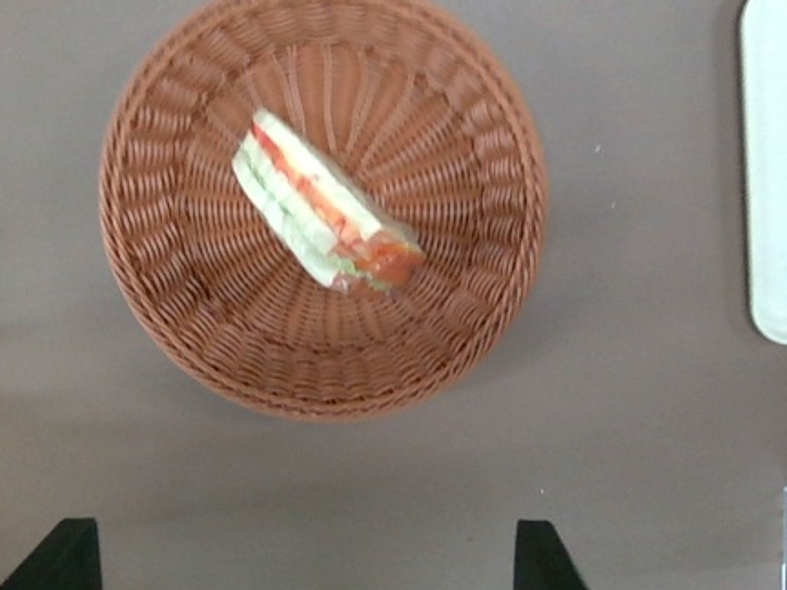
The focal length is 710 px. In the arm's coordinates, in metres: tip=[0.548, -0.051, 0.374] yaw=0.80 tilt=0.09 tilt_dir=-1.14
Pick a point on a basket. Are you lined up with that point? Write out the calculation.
Basket: pixel (170, 306)
Spot straight below the gripper: (355, 289)
Offset right in the picture ~ -0.135 m
Offset up in the picture ~ -0.032 m
Picture right, in the arm's axes = (cos(yaw), sin(yaw)) = (cos(0.80), sin(0.80)) = (0.697, 0.717)
Picture up, in the arm's axes = (-sin(yaw), cos(yaw)) = (-0.717, 0.697)
Move = offset right * picture right + offset up * picture up = -0.135 * (0.697, 0.717) + (-0.032) * (-0.717, 0.697) = (-0.071, -0.119) m
Target = tip + move = (0.548, -0.051) + (-0.071, -0.119) = (0.477, -0.170) m
Distance to move = sqrt((-0.071)**2 + (-0.119)**2) = 0.139 m
Lined up (within 0.02 m)? 0.139 >= 0.02, so no
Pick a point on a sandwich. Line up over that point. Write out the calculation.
Sandwich: pixel (323, 203)
Spot straight below the gripper: (355, 289)
Offset right in the picture ~ -0.018 m
Offset up in the picture ~ 0.048 m
Picture right, in the arm's axes = (cos(yaw), sin(yaw)) = (cos(0.80), sin(0.80)) = (0.697, 0.717)
Picture up, in the arm's axes = (-sin(yaw), cos(yaw)) = (-0.717, 0.697)
Move = offset right * picture right + offset up * picture up = -0.018 * (0.697, 0.717) + 0.048 * (-0.717, 0.697) = (-0.047, 0.021) m
Target = tip + move = (0.548, -0.051) + (-0.047, 0.021) = (0.501, -0.030) m
Distance to move = sqrt((-0.047)**2 + 0.021**2) = 0.051 m
Lined up to begin with (within 0.02 m)? 0.051 >= 0.02, so no
